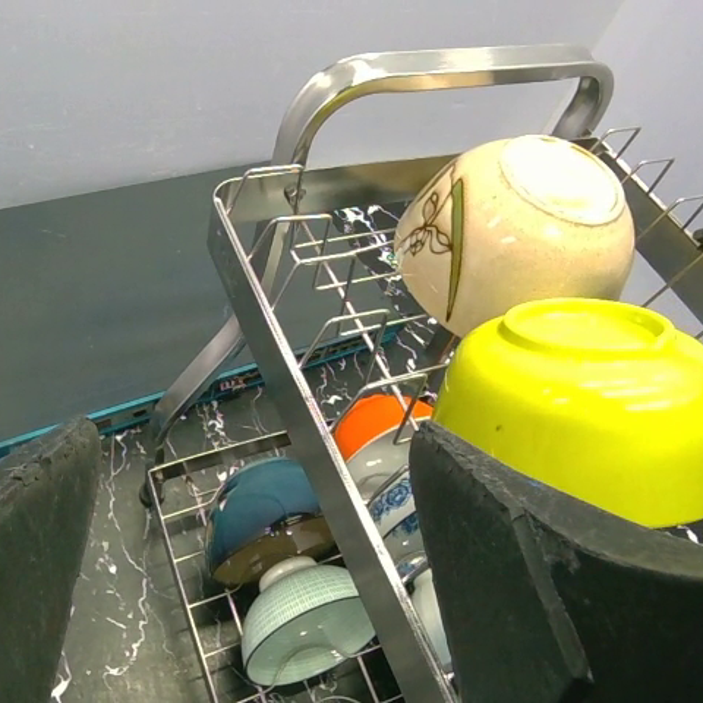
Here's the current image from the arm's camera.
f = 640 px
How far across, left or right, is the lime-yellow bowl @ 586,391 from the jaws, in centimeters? 11.0 cm to the right.
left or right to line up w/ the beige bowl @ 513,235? I'd say right.
